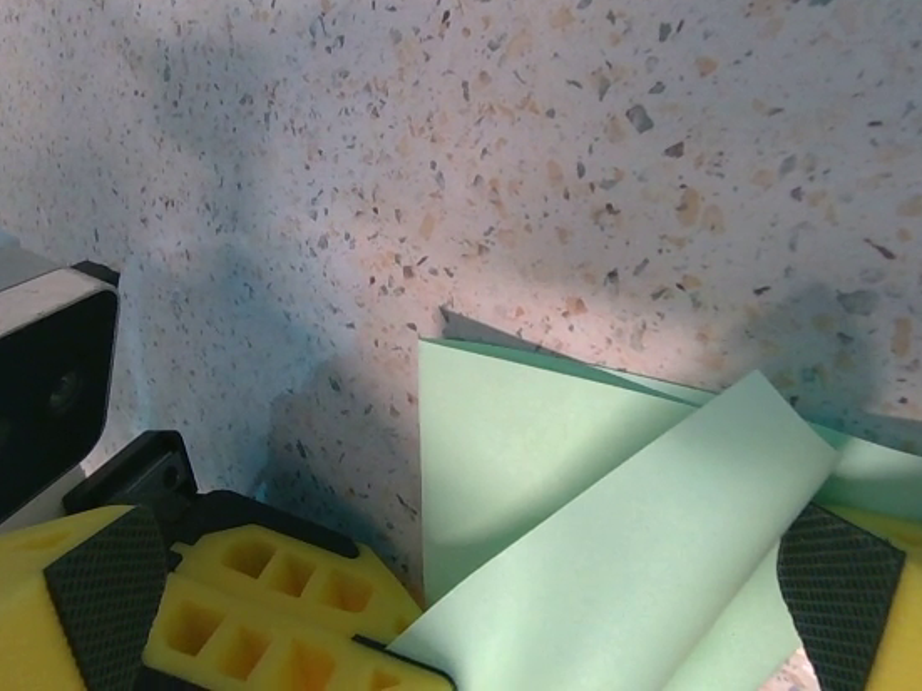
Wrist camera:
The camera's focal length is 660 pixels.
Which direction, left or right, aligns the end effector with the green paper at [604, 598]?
Right.

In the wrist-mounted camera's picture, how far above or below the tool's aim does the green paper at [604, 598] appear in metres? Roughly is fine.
Down by 0.02 m.

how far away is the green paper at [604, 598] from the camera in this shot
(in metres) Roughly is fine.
0.11 m.

